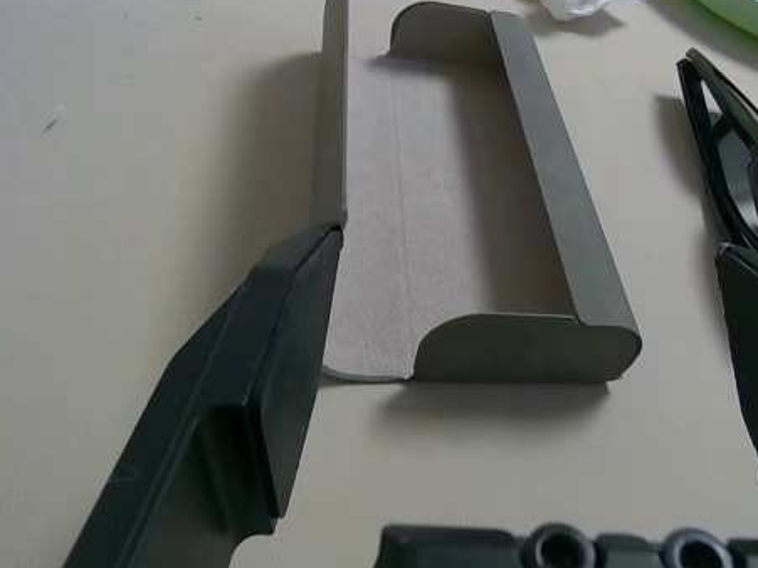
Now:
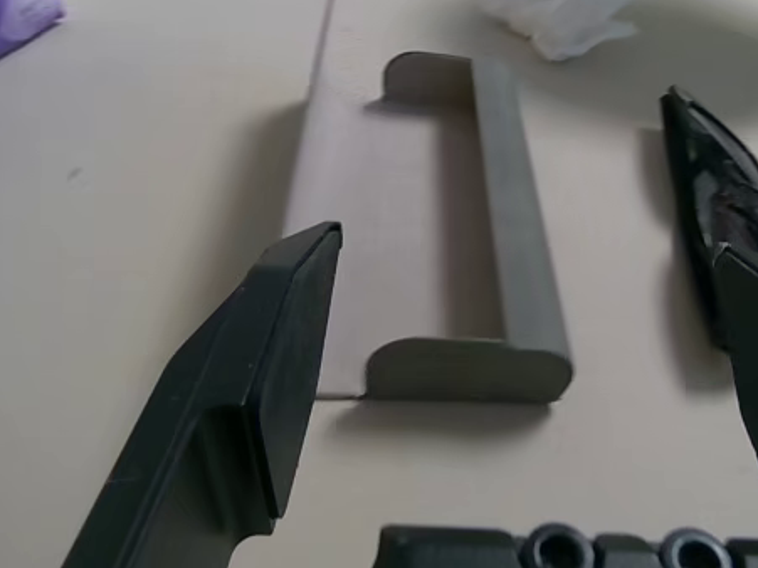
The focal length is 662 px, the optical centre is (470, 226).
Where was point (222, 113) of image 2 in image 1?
[215, 64]
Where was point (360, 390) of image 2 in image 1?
[408, 373]
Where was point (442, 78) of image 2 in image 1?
[460, 32]
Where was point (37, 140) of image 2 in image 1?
[2, 88]
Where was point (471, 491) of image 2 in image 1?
[538, 482]
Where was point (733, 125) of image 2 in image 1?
[749, 93]
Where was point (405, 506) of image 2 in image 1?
[470, 502]
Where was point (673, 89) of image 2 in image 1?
[690, 55]
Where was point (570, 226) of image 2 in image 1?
[601, 193]
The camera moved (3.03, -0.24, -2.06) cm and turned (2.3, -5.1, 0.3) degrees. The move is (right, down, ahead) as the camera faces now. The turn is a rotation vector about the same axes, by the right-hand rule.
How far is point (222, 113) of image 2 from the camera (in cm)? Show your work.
In image 1: (215, 64)
Lens distortion: small
With the camera's turn undone = (215, 64) rotated by (-2.3, 5.1, -0.3) degrees = (282, 97)
Disparity in x = 282 - 222 = 60 px
Pixels from centre = 282 - 470 = -188 px
Depth = (focal length * move right - pixels from centre * move ahead) / disparity = (662 * 3.03 - (-188) * (-2.06)) / 60 = (2005.86 - 387.28) / 60 = 1618.58 / 60 = 27.0 cm
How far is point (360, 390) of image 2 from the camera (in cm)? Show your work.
In image 1: (408, 373)
Lens distortion: small
With the camera's turn undone = (408, 373) rotated by (-2.3, 5.1, -0.3) degrees = (468, 401)
Disparity in x = 468 - 360 = 108 px
Pixels from centre = 468 - 470 = -2 px
Depth = (focal length * move right - pixels from centre * move ahead) / disparity = (662 * 3.03 - (-2) * (-2.06)) / 108 = (2005.86 - 4.12) / 108 = 2001.74 / 108 = 18.5 cm
